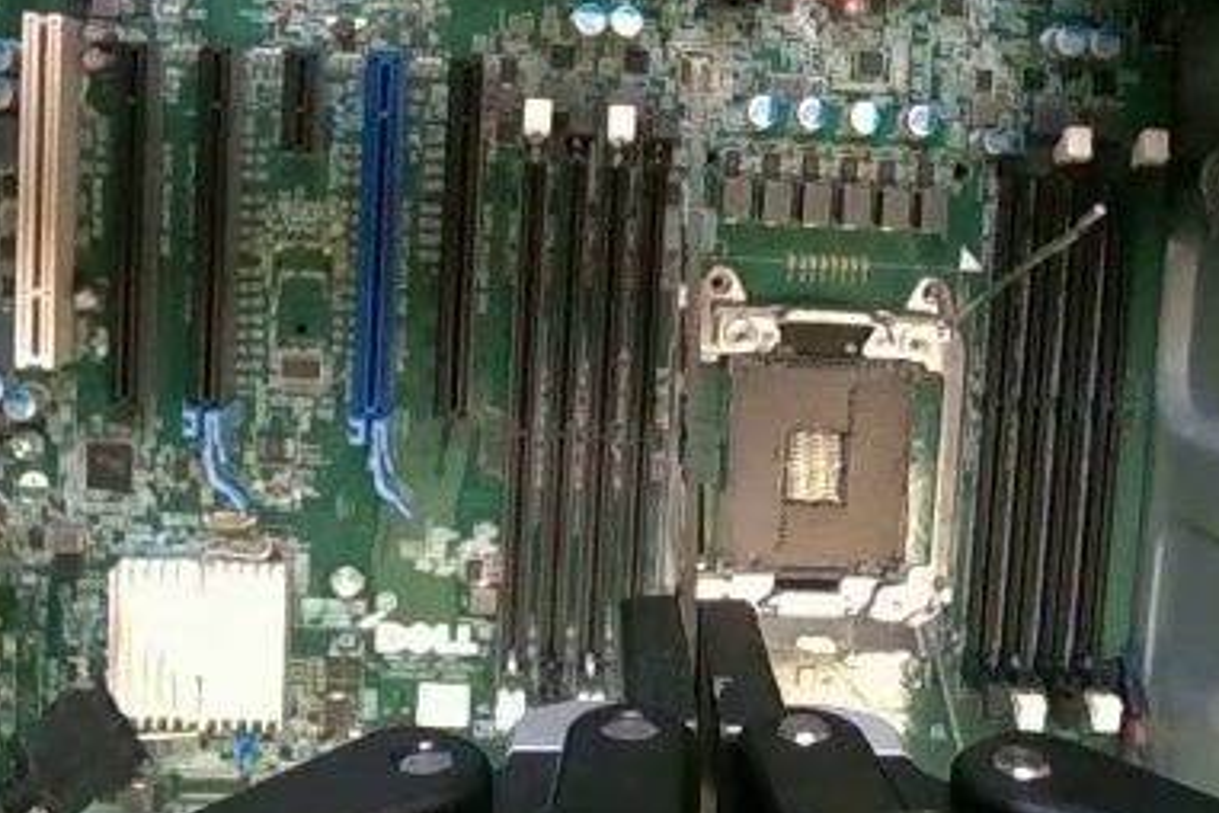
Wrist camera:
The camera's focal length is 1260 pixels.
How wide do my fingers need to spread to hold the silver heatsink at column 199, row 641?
4.5 cm or so.
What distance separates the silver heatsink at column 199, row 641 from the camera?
About 32.0 cm.
